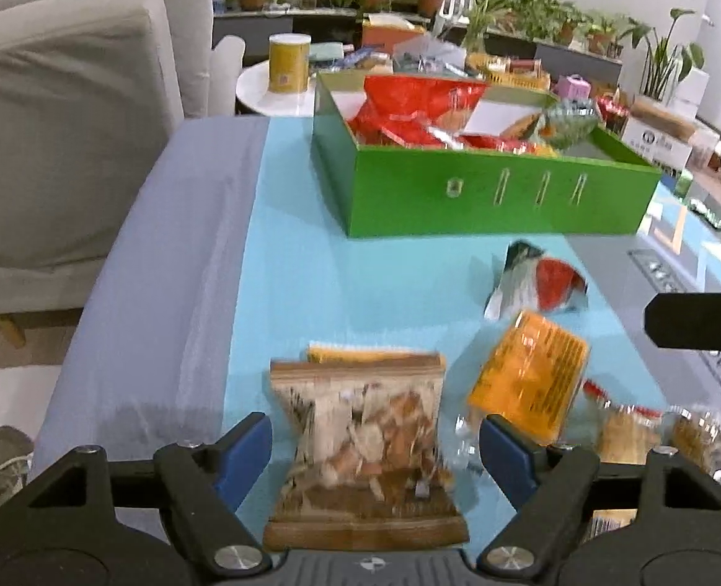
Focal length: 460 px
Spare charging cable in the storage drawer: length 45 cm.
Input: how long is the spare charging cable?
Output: The spare charging cable is 45 cm long.
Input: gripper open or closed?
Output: Open, fingers apart.
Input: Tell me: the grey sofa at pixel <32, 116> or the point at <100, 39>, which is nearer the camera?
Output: The point at <100, 39>.
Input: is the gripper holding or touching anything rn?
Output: It isn't clearly gripping anything, but a brown packet with a clear window sits between its fingers.
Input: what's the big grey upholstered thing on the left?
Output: It looks like a grey sofa or armchair.
